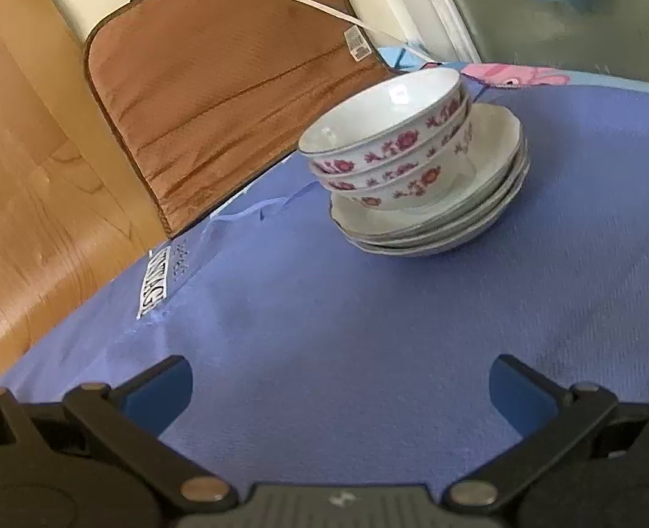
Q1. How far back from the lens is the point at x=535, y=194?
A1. 0.223 m

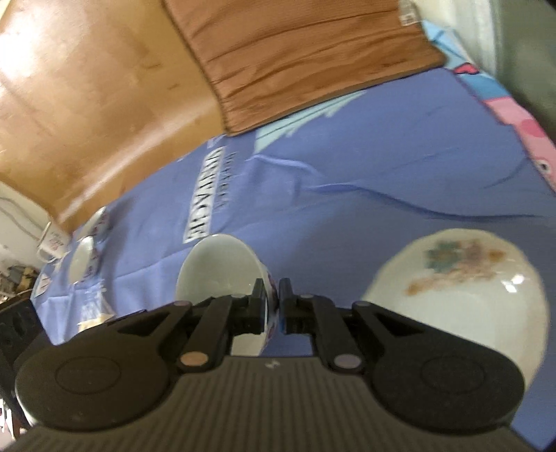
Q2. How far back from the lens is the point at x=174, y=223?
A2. 0.328 m

